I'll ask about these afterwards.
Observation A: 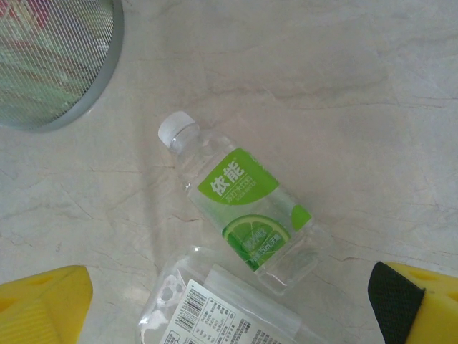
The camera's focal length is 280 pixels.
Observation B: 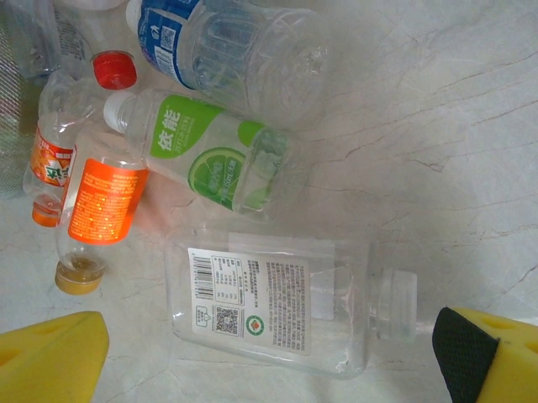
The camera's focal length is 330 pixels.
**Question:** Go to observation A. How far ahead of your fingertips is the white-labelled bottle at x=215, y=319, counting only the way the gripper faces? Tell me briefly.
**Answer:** The white-labelled bottle at x=215, y=319 is 6.4 centimeters ahead.

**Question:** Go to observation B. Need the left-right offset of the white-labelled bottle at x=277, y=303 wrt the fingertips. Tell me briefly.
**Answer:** My estimate is 0.6 centimeters to the right.

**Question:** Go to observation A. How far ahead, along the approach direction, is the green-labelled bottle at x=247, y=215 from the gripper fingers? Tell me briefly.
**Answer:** 9.2 centimeters in the pointing direction.

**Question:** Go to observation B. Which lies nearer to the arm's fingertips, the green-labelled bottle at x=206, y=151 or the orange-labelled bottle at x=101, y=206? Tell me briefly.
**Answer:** That's the green-labelled bottle.

